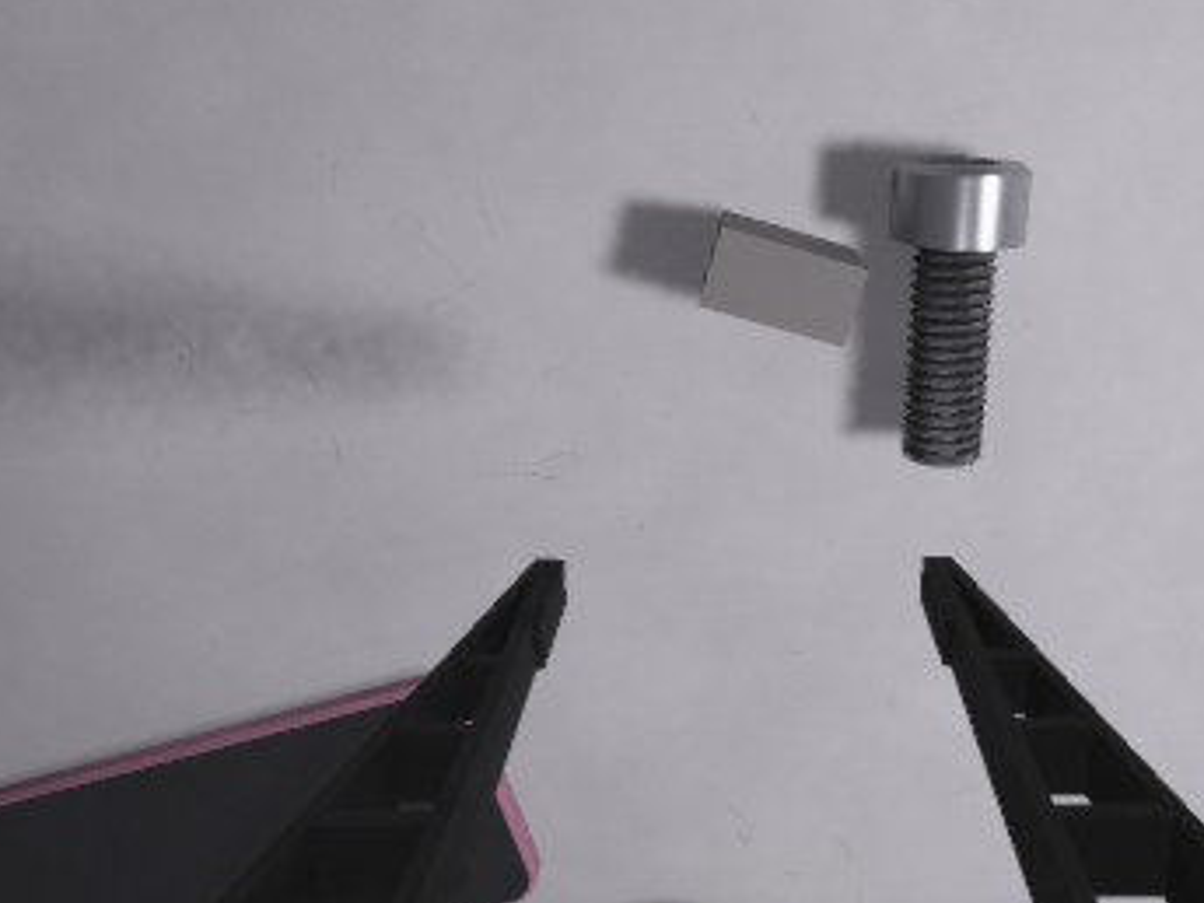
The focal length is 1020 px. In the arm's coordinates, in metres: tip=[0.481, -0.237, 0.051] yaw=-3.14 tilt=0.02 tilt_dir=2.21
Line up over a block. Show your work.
Block: pixel (782, 278)
Going straight down, the gripper lands at: (737, 367)
Offset right in the picture ≈ 0.010 m
Offset up in the picture ≈ 0.029 m
Picture right, in the arm's axes = (cos(yaw), sin(yaw)) = (cos(-3.14), sin(-3.14)) = (-1.000, -0.002)
Picture up, in the arm's axes = (-sin(yaw), cos(yaw)) = (0.002, -1.000)
Move = offset right × picture right + offset up × picture up = 0.010 × (-1.000, -0.002) + 0.029 × (0.002, -1.000) = (-0.010, -0.029) m
New position = tip + move = (0.481, -0.237) + (-0.010, -0.029) = (0.471, -0.266) m
Length of the move = √((-0.010)² + (-0.029)²) = 0.031 m
Lined up already (within 0.02 m)? 0.031 ≥ 0.02, so no
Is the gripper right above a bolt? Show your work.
Bolt: pixel (953, 292)
Going straight down, the gripper lands at: (737, 367)
Offset right in the picture ≈ 0.048 m
Offset up in the picture ≈ 0.025 m
Picture right, in the arm's axes = (cos(yaw), sin(yaw)) = (cos(-3.14), sin(-3.14)) = (-1.000, -0.002)
Picture up, in the arm's axes = (-sin(yaw), cos(yaw)) = (0.002, -1.000)
Move = offset right × picture right + offset up × picture up = 0.048 × (-1.000, -0.002) + 0.025 × (0.002, -1.000) = (-0.048, -0.025) m
New position = tip + move = (0.481, -0.237) + (-0.048, -0.025) = (0.433, -0.262) m
Length of the move = √((-0.048)² + (-0.025)²) = 0.054 m
Lined up (within 0.02 m)? 0.054 ≥ 0.02, so no
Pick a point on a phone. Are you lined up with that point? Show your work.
Phone: pixel (176, 841)
Going straight down, the gripper lands at: (737, 367)
Offset right in the picture ≈ -0.155 m
Offset up in the picture ≈ -0.133 m
Picture right, in the arm's axes = (cos(yaw), sin(yaw)) = (cos(-3.14), sin(-3.14)) = (-1.000, -0.002)
Picture up, in the arm's axes = (-sin(yaw), cos(yaw)) = (0.002, -1.000)
Move = offset right × picture right + offset up × picture up = -0.155 × (-1.000, -0.002) + (-0.133) × (0.002, -1.000) = (0.155, 0.133) m
New position = tip + move = (0.481, -0.237) + (0.155, 0.133) = (0.636, -0.104) m
Length of the move = √(0.155² + 0.133²) = 0.204 m
Lined up (within 0.02 m)? 0.204 ≥ 0.02, so no
